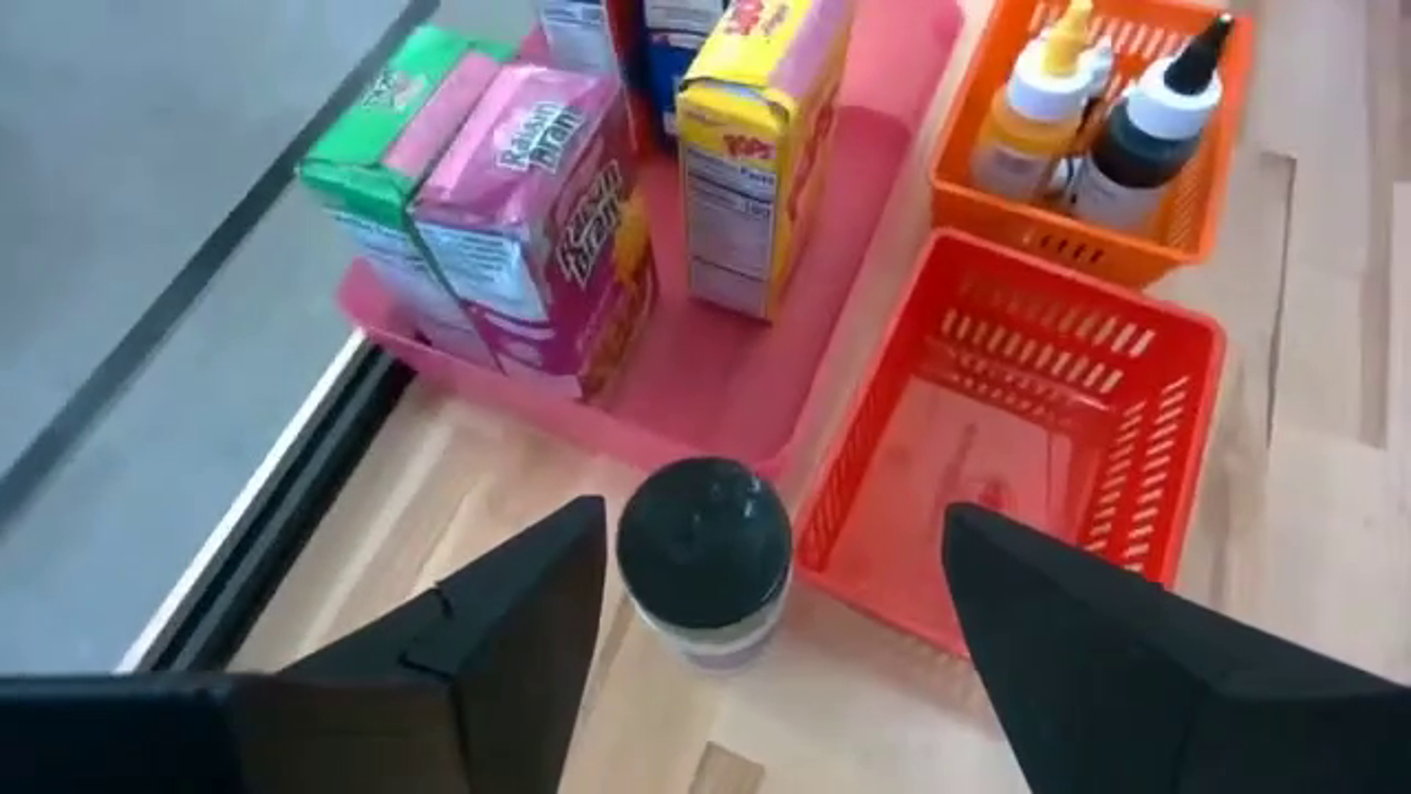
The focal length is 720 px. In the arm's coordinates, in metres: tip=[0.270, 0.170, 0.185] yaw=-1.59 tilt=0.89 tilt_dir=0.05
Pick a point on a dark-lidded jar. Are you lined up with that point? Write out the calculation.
Dark-lidded jar: pixel (704, 559)
Spot straight below the gripper: (784, 705)
Error right in the image ≈ -0.018 m
Error up in the image ≈ 0.019 m
Image right, in the arm's axes = (cos(yaw), sin(yaw)) = (cos(-1.59), sin(-1.59)) = (-0.019, -1.000)
Image up, in the arm's axes = (-sin(yaw), cos(yaw)) = (1.000, -0.019)
Move = error right × image right + error up × image up = -0.018 × (-0.019, -1.000) + 0.019 × (1.000, -0.019) = (0.019, 0.018) m
Target = tip + move = (0.270, 0.170) + (0.019, 0.018) = (0.289, 0.188) m
Length of the move = √(0.019² + 0.018²) = 0.026 m
Lined up (within 0.02 m)? 0.026 ≥ 0.02, so no
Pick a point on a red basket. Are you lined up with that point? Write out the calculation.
Red basket: pixel (1004, 451)
Spot straight below the gripper: (784, 705)
Error right in the image ≈ 0.097 m
Error up in the image ≈ 0.098 m
Image right, in the arm's axes = (cos(yaw), sin(yaw)) = (cos(-1.59), sin(-1.59)) = (-0.019, -1.000)
Image up, in the arm's axes = (-sin(yaw), cos(yaw)) = (1.000, -0.019)
Move = error right × image right + error up × image up = 0.097 × (-0.019, -1.000) + 0.098 × (1.000, -0.019) = (0.096, -0.099) m
Target = tip + move = (0.270, 0.170) + (0.096, -0.099) = (0.366, 0.071) m
Length of the move = √(0.096² + (-0.099)²) = 0.138 m
Lined up (within 0.02 m)? 0.138 ≥ 0.02, so no
